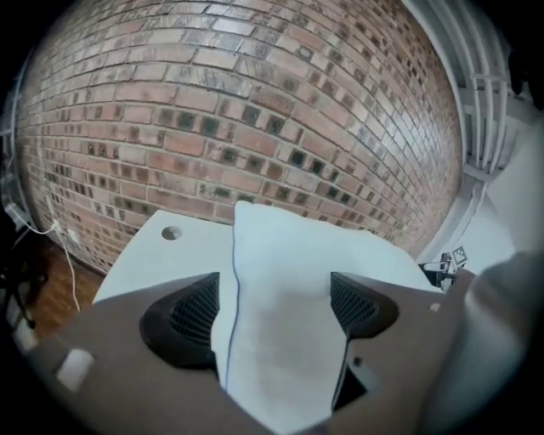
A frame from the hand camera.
(1) How far is the spot at pixel [179, 272] from me, looking through this camera, in inches? Roughly is fine. Number only.
Solution: 9
(2) Give the depth of the spot at pixel [185, 147] relative to the camera. Give it in inches. Roughly is fine. Number only.
Solution: 11
(3) Between the spot at pixel [281, 174] and the spot at pixel [278, 125], which is further from where the shot was taken?
Solution: spot at pixel [281, 174]
(4) distance from camera to the spot at pixel [249, 155], in inches? Roughly is fine. Number only.
Solution: 13
(5) Report the depth value at the spot at pixel [233, 136]. Give it in inches. Roughly is fine. Number only.
Solution: 12
(6) Work out how far the spot at pixel [179, 272] is from the spot at pixel [249, 155]. Give it in inches. Roughly is fine. Number only.
Solution: 13
(7) camera to the spot at pixel [182, 136] distance pls
Give it in inches. Roughly is fine. Number only.
Solution: 10
